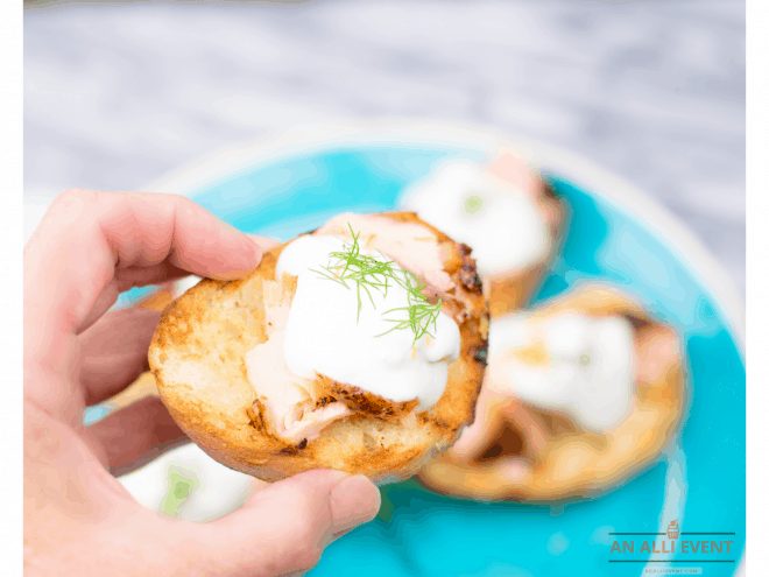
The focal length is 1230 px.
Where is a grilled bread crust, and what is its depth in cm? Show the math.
Location: (347, 441)
Opposite edges: (154, 375), (478, 387)
Span in the image = √((478 − 154)² + (387 − 375)²) = 324 px
Actual span ≈ 6.9 cm
Distance from the camera = focal length × actual span / span in the image = 1230 × 6.9 / 324 = 26.2 cm
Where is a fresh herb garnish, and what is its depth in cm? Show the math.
Location: (380, 282)
Opposite edges: (332, 252), (435, 323)
Span in the image = √((435 − 332)² + (323 − 252)²) = 125 px
Actual span ≈ 2.6 cm
Distance from the camera = focal length × actual span / span in the image = 1230 × 2.6 / 125 = 25.6 cm
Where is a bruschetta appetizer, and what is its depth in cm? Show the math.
Location: (569, 402)
Opposite edges: (448, 493), (667, 325)
Span in the image = √((667 − 448)² + (493 − 325)²) = 276 px
Actual span ≈ 7.4 cm
Distance from the camera = focal length × actual span / span in the image = 1230 × 7.4 / 276 = 33.0 cm
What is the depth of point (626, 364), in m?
0.332
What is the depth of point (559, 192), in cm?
35.8
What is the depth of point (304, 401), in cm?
25.4
